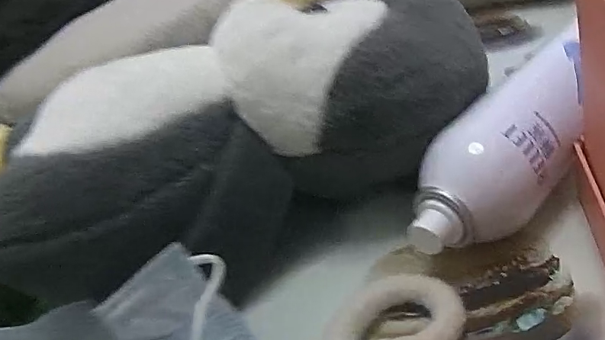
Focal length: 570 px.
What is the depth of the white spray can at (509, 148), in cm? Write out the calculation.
Physical size ≈ 5.8 cm
Edges: (472, 106), (550, 195)
Size in pixels = √((550 − 472)² + (195 − 106)²) = 118 px
Depth = focal length × physical size / size in pixels = 570 × 5.8 / 118 = 28.0 cm
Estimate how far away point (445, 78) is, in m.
0.275
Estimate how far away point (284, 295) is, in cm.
27.8
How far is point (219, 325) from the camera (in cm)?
22.4
